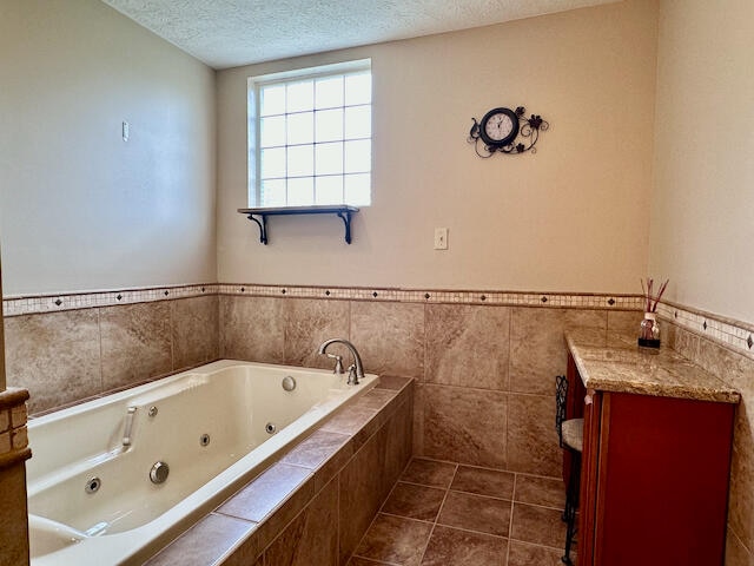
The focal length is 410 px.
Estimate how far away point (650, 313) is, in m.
1.63
